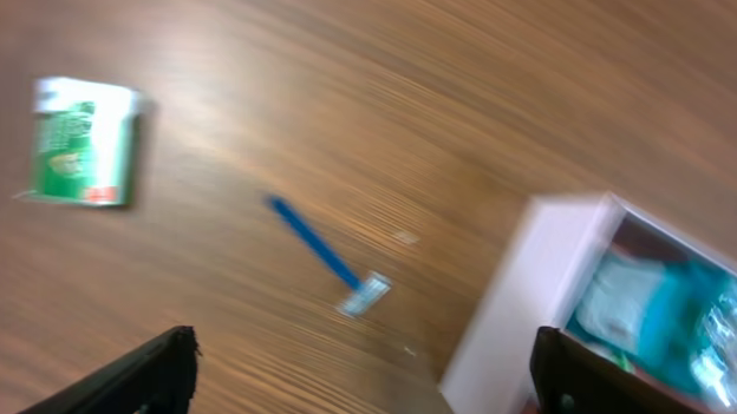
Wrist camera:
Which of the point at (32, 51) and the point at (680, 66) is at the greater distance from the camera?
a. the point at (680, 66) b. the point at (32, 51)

a. the point at (680, 66)

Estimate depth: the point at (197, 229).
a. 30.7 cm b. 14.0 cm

a. 30.7 cm

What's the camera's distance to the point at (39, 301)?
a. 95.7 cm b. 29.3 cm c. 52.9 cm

b. 29.3 cm

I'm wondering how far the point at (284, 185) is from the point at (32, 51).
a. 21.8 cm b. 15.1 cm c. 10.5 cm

a. 21.8 cm

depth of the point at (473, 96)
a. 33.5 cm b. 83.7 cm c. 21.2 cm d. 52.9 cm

a. 33.5 cm

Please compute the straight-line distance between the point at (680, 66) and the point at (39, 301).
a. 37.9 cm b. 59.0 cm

b. 59.0 cm

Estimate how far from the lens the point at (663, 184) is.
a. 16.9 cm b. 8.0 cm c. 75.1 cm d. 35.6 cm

d. 35.6 cm

